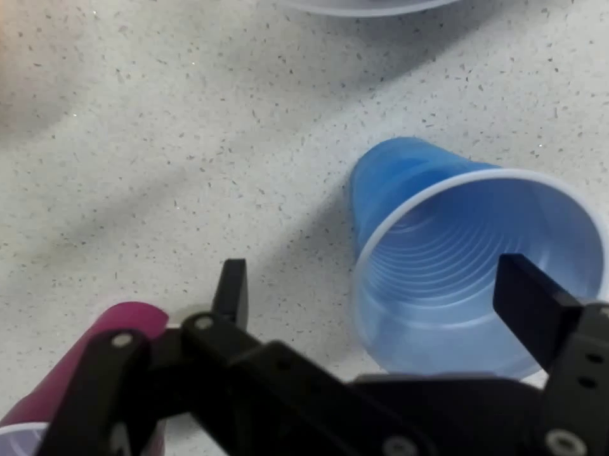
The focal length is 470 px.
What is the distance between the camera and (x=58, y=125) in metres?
0.253

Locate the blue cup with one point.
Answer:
(408, 174)

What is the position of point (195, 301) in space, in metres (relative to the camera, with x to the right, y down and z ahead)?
(-0.071, 0.048, 0.300)

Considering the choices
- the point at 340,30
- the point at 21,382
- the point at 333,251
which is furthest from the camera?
the point at 21,382

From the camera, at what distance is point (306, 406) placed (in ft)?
0.266

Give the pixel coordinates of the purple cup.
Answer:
(59, 380)

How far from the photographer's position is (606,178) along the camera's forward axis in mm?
279

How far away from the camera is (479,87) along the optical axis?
0.256 m

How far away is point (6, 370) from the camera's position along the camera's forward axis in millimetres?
314

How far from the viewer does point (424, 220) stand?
0.872 ft

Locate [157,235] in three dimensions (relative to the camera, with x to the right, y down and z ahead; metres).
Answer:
(-0.090, 0.004, 0.281)

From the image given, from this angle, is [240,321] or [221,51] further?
[221,51]

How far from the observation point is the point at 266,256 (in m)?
0.291

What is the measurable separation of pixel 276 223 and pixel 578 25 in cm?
19.1

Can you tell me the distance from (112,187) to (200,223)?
0.180 feet

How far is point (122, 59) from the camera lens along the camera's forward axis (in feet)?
0.794

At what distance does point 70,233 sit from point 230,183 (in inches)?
4.08

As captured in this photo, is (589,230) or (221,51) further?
(221,51)

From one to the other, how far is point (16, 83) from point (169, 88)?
8.1 cm
